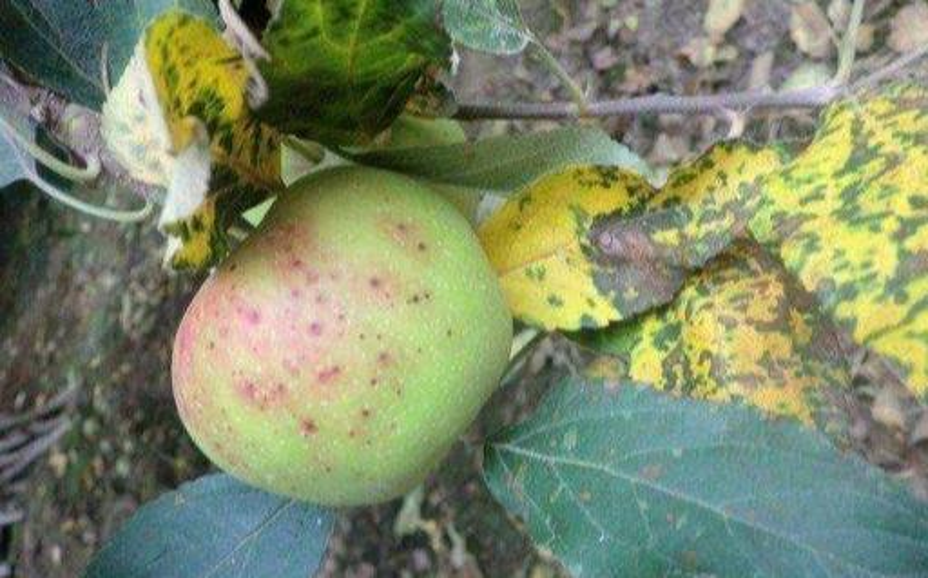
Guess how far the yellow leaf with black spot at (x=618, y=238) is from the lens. Somewhere near 36.7 cm.
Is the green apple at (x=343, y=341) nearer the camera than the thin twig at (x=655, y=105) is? yes
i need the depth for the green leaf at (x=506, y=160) Estimated at 37.6 cm.
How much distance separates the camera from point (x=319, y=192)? Close to 34.5 cm.
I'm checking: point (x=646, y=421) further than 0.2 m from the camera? yes
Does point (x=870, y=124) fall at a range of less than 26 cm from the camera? no
